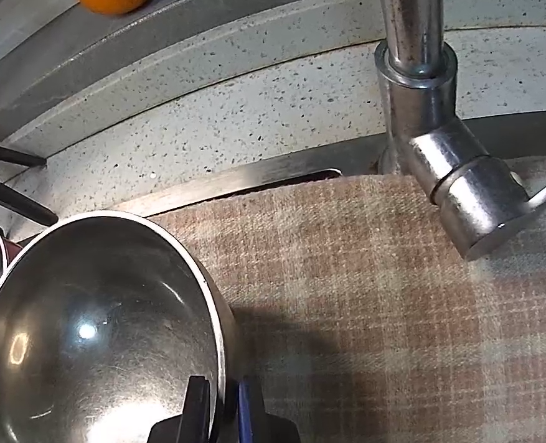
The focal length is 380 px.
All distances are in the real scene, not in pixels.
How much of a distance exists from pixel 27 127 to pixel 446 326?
1.302 ft

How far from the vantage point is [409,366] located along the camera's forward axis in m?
0.161

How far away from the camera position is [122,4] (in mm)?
247

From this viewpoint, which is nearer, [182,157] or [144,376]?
[144,376]

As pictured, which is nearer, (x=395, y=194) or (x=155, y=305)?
(x=155, y=305)

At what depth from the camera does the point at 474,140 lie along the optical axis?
0.501 ft

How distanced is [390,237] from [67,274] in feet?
0.531

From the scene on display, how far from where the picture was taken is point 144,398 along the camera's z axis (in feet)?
0.496

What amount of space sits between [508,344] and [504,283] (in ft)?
0.095

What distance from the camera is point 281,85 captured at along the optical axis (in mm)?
295

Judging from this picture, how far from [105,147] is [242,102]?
141 millimetres

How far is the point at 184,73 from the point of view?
0.992 ft

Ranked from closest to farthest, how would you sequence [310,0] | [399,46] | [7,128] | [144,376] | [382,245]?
[399,46], [144,376], [382,245], [310,0], [7,128]

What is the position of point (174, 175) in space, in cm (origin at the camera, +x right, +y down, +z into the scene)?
(-7.6, -3.7, 29.4)

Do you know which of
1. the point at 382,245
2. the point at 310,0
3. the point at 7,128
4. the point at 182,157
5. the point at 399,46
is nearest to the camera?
the point at 399,46

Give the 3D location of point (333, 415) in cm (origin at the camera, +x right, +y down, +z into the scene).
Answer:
(3.1, 8.9, 16.3)

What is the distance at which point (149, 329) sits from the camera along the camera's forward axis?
162 millimetres

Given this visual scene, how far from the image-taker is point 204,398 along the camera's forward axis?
0.323ft

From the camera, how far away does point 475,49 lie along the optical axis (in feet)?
0.833

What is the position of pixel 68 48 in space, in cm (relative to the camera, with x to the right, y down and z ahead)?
(-17.5, -16.5, 28.8)

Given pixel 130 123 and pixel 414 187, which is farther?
pixel 130 123

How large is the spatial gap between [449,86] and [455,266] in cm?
8.5

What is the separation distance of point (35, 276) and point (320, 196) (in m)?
0.154
